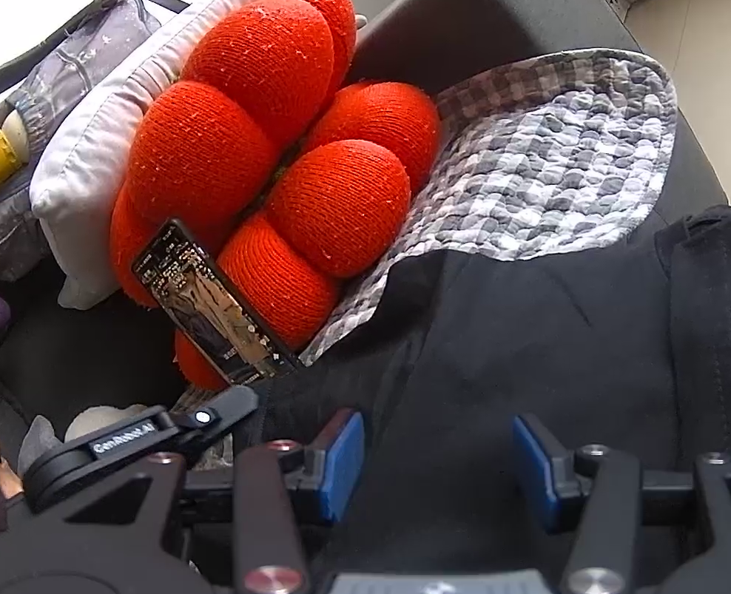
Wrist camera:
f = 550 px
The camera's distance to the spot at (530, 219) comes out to 364 mm.
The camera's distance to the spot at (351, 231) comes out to 415 mm.
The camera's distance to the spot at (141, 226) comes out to 434 mm.
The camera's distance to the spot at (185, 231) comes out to 394 mm.
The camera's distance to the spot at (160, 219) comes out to 417 mm.
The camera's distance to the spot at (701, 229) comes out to 171 mm.
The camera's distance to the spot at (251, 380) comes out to 435 mm.
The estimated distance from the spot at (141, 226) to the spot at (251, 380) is 157 mm.
